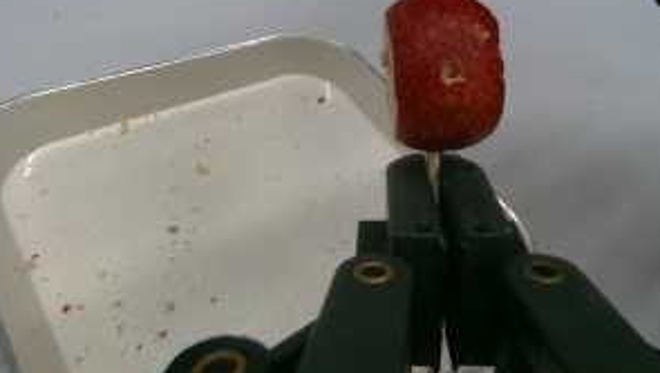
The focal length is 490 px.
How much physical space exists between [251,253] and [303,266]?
1.8 cm

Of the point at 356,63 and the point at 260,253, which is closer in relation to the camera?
the point at 260,253

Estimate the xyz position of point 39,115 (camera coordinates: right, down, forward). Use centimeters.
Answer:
(-9.8, -2.4, 17.4)

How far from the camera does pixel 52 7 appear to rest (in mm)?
229

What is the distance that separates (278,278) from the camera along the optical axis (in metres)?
0.16

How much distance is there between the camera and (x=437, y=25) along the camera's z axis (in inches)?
3.25

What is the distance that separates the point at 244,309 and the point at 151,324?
26 millimetres

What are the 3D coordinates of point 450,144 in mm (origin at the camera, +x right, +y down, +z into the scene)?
(23, -8, 89)

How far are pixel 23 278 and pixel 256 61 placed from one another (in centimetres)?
11.5

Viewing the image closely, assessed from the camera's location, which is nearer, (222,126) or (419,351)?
(419,351)

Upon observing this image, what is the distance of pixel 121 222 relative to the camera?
0.543 feet

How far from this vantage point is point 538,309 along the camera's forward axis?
0.06 meters

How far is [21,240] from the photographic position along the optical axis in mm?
157

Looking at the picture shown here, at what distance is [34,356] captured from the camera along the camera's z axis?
0.431 ft

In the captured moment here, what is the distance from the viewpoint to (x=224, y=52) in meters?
0.20

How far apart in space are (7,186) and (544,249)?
193 millimetres

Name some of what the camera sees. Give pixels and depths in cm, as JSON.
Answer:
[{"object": "white tray", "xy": [184, 235], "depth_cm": 16.6}]

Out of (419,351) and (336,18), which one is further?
(336,18)
